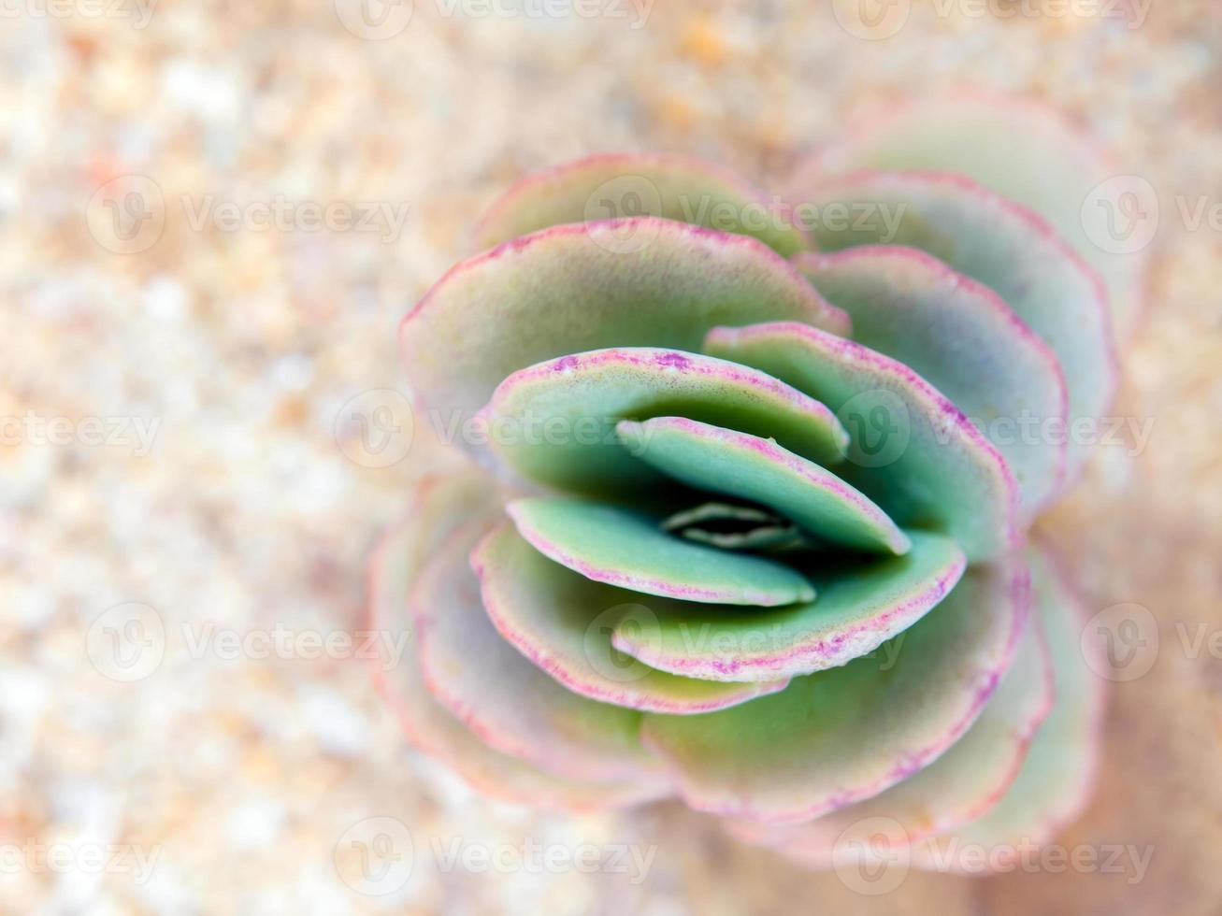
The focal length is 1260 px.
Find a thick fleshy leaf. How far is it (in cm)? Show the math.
Location: (592, 302)
Edges: (401, 338), (789, 265)
Span in pixels = sqrt((789 - 401)^2 + (338 - 265)^2) = 395 px
Actual span: about 5.3 cm
Depth = focal length * actual span / span in pixels = 1260 * 5.3 / 395 = 16.9 cm
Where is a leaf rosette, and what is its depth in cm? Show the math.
Location: (768, 491)
Edges: (498, 796), (1073, 136)
Span in pixels = sqrt((1073 - 498)^2 + (796 - 136)^2) = 875 px
Actual span: about 12.1 cm
Depth = focal length * actual span / span in pixels = 1260 * 12.1 / 875 = 17.4 cm
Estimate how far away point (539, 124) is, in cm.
24.0
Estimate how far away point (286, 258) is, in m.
0.240
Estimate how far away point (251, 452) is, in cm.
24.4
